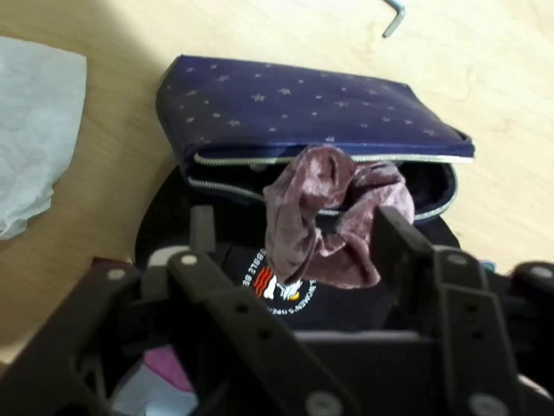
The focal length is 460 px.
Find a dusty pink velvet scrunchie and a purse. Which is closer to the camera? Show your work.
Dusty pink velvet scrunchie: at (319, 266), depth ≈ 23.0 cm
Purse: at (244, 110), depth ≈ 26.1 cm
Comparison: 23.0 < 26.1
Closer: dusty pink velvet scrunchie
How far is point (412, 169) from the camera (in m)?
0.29
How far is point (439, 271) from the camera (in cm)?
12.1
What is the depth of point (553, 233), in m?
0.41
